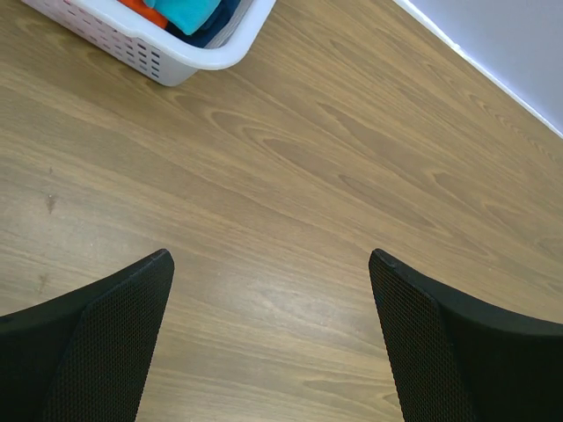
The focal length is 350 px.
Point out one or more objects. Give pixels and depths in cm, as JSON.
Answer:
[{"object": "white strip", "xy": [493, 74], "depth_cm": 57.9}]

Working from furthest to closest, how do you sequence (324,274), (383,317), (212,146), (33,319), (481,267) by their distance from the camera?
(481,267)
(324,274)
(212,146)
(383,317)
(33,319)

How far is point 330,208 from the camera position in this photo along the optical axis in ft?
1.22

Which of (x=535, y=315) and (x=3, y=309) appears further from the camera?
(x=535, y=315)

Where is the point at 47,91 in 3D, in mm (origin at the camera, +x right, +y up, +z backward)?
(-186, 98, -269)

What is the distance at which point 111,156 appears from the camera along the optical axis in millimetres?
281

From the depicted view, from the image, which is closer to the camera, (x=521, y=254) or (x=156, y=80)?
(x=156, y=80)

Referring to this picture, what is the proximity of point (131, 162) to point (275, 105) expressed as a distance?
0.16m

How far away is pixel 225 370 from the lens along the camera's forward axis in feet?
0.94

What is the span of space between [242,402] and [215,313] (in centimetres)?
7.8

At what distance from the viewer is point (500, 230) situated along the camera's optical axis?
1.649 feet

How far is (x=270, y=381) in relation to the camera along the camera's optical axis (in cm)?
30.3

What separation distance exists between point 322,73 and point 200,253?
256 millimetres

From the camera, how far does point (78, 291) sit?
98 millimetres

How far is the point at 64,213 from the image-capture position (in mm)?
258

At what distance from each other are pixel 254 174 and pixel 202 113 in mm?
75

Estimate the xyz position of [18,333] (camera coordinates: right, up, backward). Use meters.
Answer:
(-0.051, -0.023, -0.065)

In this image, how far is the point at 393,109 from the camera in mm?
448
